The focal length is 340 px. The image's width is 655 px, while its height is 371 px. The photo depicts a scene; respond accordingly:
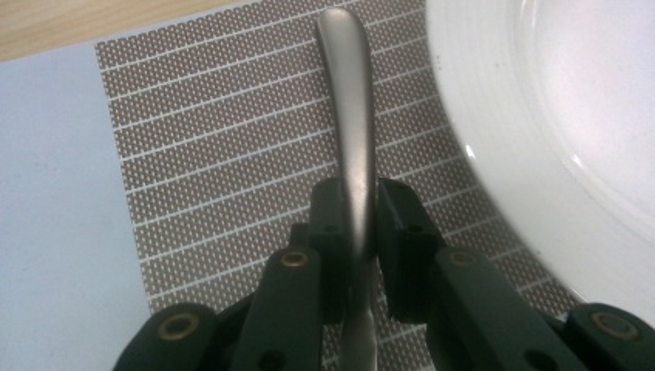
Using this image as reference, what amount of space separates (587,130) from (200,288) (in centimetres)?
14.8

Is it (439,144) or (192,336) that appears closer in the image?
(192,336)

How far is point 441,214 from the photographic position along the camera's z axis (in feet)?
0.393

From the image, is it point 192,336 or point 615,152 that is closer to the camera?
point 192,336

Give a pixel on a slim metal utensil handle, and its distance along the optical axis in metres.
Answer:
(351, 116), 0.100 metres

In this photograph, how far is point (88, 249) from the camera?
0.116 meters

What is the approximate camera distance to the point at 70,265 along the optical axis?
0.378 ft

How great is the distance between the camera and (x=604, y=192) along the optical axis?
112mm

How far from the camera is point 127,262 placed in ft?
0.378

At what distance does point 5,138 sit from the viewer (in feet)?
0.411

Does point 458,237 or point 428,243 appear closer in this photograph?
point 428,243

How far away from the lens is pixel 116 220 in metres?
0.118

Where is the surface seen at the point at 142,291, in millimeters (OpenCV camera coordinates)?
(-63, 36, 113)

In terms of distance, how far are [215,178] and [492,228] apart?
101mm

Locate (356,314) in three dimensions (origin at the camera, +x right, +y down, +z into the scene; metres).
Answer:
(0.008, 0.035, 0.091)

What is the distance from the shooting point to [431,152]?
12.5cm

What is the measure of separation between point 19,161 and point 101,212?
0.126ft

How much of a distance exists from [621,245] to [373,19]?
11.4 centimetres
